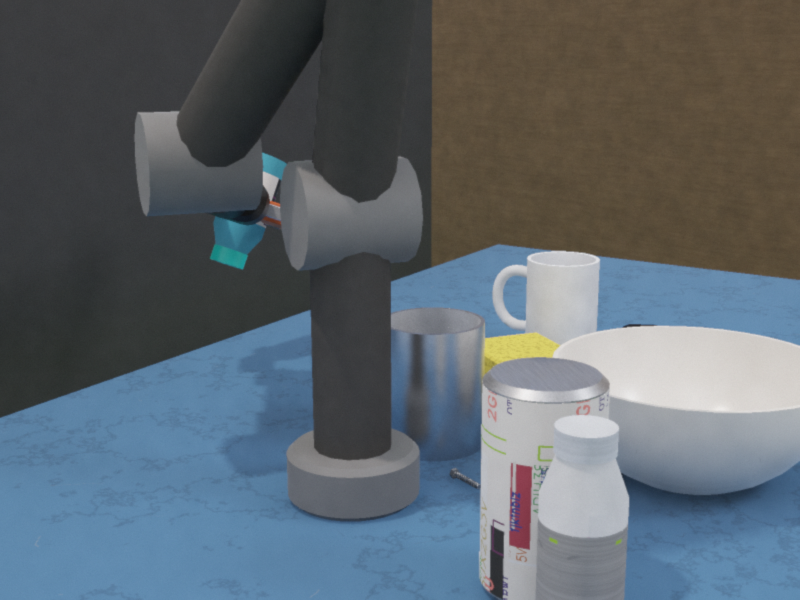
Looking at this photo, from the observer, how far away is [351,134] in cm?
61.2

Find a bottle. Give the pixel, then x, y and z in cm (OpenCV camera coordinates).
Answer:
[582, 514], at (8.4, 9.9, 50.1)

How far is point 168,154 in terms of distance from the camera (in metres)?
0.666

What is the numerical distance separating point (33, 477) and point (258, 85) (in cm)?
31.8

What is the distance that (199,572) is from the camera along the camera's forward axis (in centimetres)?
61.3

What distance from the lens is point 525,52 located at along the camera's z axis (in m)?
4.237

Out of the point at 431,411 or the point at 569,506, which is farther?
the point at 431,411

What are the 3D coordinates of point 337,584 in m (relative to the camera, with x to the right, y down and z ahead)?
(-0.034, 0.157, 0.600)

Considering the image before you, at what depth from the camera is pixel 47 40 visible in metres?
0.987

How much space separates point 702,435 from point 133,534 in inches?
13.68

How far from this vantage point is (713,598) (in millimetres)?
584

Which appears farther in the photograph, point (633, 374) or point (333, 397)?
point (633, 374)

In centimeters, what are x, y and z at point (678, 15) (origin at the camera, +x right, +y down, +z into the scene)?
(93.9, -95.9, 367.0)

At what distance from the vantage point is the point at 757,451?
0.655 metres

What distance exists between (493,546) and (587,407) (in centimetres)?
9.3

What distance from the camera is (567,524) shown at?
0.505 metres

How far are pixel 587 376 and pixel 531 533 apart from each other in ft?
0.280

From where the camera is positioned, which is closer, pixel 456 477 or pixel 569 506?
pixel 569 506
